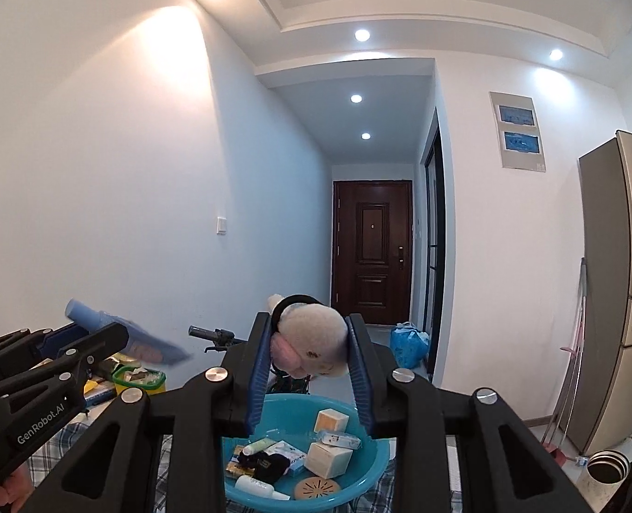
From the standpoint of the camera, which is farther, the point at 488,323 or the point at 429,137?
the point at 429,137

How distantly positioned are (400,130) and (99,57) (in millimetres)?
2851

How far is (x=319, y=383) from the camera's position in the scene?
2.328 m

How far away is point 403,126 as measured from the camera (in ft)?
8.742

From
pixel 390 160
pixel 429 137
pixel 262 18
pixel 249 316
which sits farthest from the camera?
pixel 390 160

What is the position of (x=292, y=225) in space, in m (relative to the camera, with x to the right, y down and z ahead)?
(-0.217, -0.282, 2.585)

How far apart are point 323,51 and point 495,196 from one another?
55.22 inches

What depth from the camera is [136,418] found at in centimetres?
5.2

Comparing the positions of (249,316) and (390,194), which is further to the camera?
(390,194)

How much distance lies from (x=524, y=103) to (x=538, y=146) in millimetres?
293

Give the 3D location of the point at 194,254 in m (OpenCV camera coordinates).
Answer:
(-0.575, -0.006, 1.266)

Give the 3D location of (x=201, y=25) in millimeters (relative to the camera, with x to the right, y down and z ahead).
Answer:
(-595, -1217, 1045)

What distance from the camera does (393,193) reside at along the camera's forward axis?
4.041 m

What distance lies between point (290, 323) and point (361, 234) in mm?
4147

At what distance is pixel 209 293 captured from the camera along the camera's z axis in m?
1.397

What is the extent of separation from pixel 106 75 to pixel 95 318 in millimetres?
1013

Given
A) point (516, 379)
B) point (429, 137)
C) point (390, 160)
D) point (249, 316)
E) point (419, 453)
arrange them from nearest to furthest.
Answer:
point (419, 453) < point (516, 379) < point (249, 316) < point (429, 137) < point (390, 160)

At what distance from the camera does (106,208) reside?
770 millimetres

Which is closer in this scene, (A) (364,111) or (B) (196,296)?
(B) (196,296)

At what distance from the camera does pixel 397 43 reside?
137.5cm

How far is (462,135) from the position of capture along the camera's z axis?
1.368 m

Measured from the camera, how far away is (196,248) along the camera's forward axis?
4.224ft

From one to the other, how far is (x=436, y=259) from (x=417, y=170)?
4.992ft
